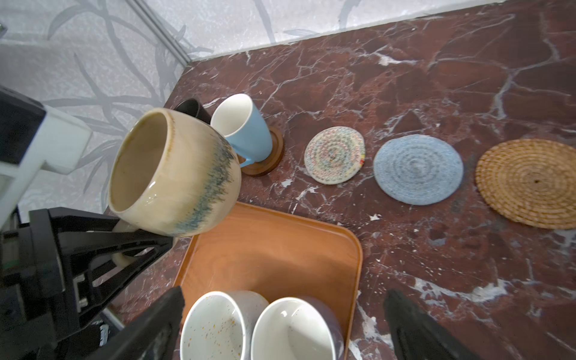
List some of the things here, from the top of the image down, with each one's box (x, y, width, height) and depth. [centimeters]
1. light blue mug: [210, 94, 62, 73], 38.2 cm
2. round wooden coaster: [241, 126, 43, 50], 40.3 cm
3. multicolored woven coaster: [304, 126, 61, 58], 35.2 cm
4. multicolored woven coaster: [374, 135, 90, 70], 29.0 cm
5. orange tray: [175, 202, 188, 151], 33.1 cm
6. white mug: [180, 291, 88, 69], 29.0 cm
7. white mug: [251, 296, 94, 64], 26.9 cm

